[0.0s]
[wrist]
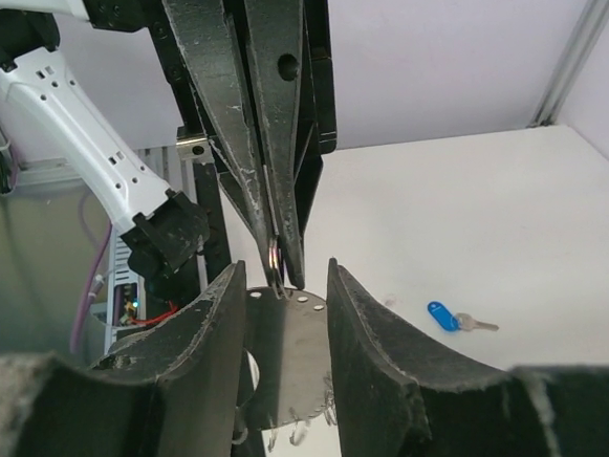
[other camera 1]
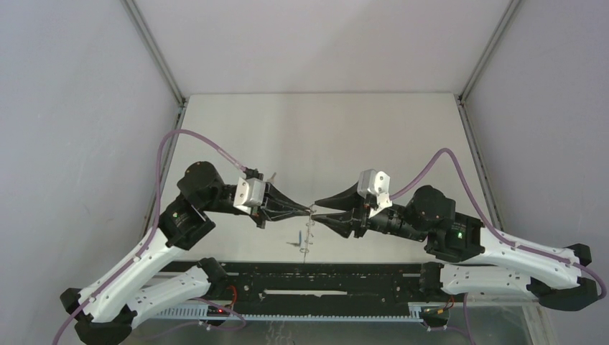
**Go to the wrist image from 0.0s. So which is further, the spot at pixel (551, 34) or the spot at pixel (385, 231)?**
spot at pixel (551, 34)

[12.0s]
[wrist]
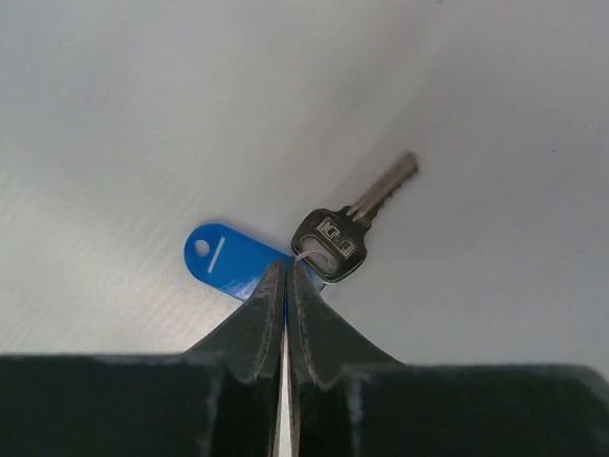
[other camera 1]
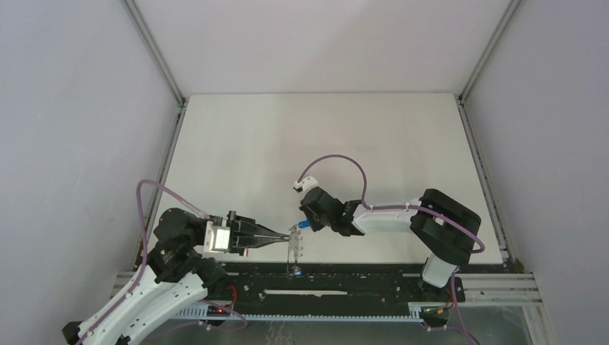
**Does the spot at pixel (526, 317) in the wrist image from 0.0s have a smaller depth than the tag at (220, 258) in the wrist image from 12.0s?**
no

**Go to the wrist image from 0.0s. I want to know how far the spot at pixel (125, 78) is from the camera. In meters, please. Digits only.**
0.697

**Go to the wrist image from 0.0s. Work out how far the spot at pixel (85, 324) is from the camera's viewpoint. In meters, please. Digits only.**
0.549

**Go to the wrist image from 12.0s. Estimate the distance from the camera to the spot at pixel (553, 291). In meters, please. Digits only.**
0.159

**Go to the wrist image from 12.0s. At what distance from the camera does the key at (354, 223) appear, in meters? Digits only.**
0.159

